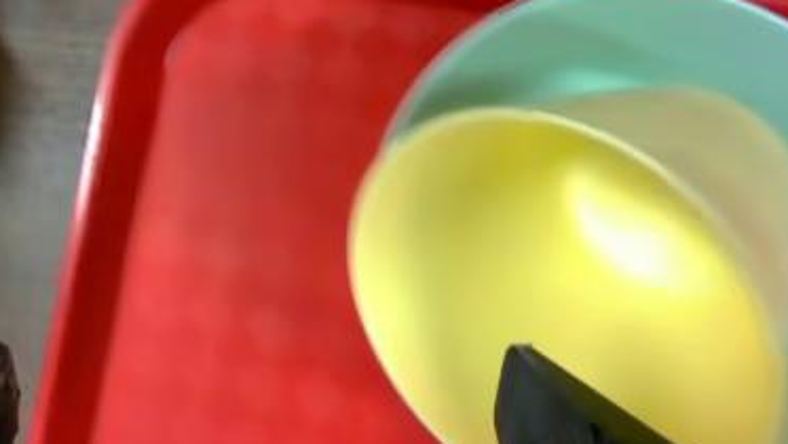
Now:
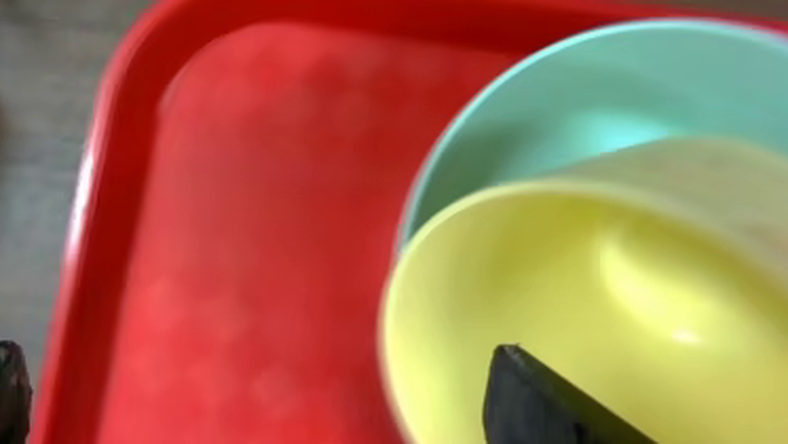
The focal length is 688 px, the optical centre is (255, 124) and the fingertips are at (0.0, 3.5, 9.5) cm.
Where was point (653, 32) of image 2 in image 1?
out of view
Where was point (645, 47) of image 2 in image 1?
[611, 6]
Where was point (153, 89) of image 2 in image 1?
[157, 49]
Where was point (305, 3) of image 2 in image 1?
out of view
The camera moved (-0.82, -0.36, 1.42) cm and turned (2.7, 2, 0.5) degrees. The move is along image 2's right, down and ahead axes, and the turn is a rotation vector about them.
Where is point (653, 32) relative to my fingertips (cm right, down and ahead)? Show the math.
Same point in image 1: out of view, so can't triangulate
Estimated depth: about 14.8 cm
Right of the camera = (x - centre x) * depth / focal length = (653 - 255) * 14.8 / 688 = 8.6 cm
Down from the camera = (y - centre y) * depth / focal length = (32 - 124) * 14.8 / 688 = -2.0 cm
From the fingertips = (right, down, depth) - fingertips = (8.6, -2.0, 14.8) - (0.0, 3.5, 9.5) = (8.6, -5.5, 5.3) cm
Would the fingertips close on that exact spot? no
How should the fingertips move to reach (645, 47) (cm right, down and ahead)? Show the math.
Same point in image 1: (611, 6)
Lens distortion: small
Without the rotation = (611, 6) rotated by (-2.7, -2, -0.5) degrees = (578, 38)
Shift in x = 578 - 645 = -67 px
Pixels from centre = 578 - 255 = 323 px
Depth = (focal length * move right - pixels from centre * move ahead) / shift = (688 * (-0.82) - 323 * 1.42) / (-67) = (-564.16 - 458.66) / (-67) = -1022.82 / (-67) = 15.3 cm
Right of the camera = (x - centre x) * depth / focal length = (645 - 255) * 15.3 / 688 = 8.7 cm
Down from the camera = (y - centre y) * depth / focal length = (47 - 124) * 15.3 / 688 = -1.7 cm
From the fingertips = (right, down, depth) - fingertips = (8.7, -1.7, 15.3) - (0.0, 3.5, 9.5) = (8.7, -5.2, 5.8) cm
Would the fingertips close on that exact spot? no
